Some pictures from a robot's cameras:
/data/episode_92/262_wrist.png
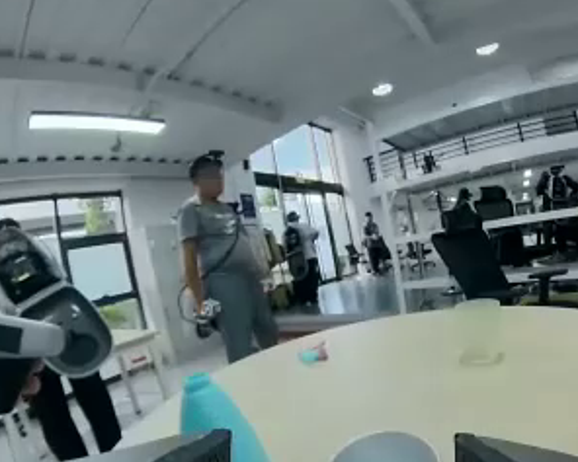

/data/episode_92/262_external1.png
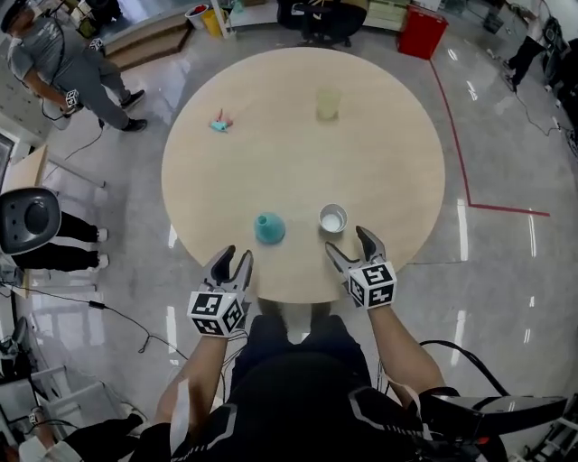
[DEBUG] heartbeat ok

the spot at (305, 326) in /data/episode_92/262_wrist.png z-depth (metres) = 3.57
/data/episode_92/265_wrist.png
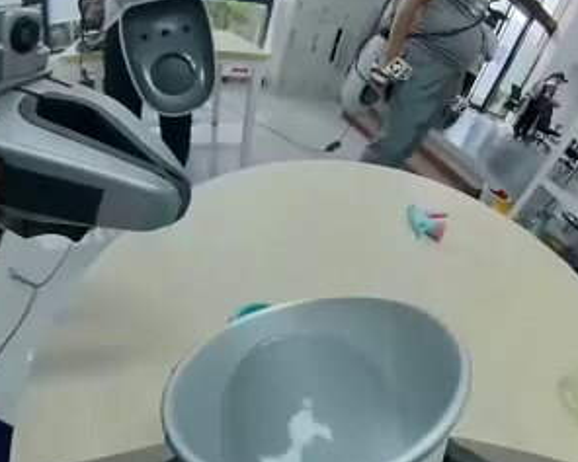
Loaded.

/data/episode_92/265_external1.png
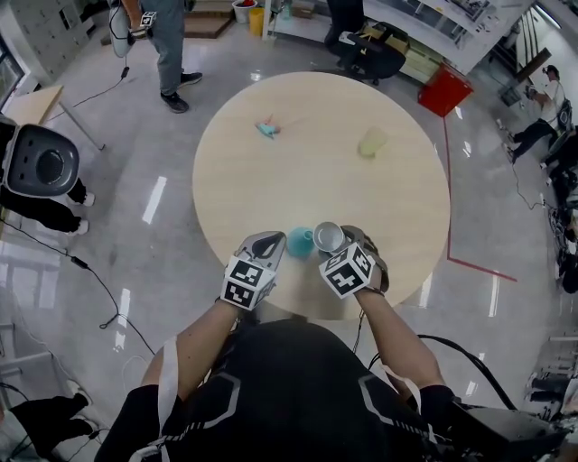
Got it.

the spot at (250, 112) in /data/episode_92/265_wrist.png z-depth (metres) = 1.72
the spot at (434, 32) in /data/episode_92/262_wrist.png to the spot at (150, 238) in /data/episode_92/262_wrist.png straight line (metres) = 3.79
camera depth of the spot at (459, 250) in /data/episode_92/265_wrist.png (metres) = 0.45
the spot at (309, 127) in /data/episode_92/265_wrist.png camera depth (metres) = 3.03
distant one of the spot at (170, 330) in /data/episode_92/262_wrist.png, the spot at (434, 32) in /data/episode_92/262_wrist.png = spot at (170, 330) in /data/episode_92/262_wrist.png
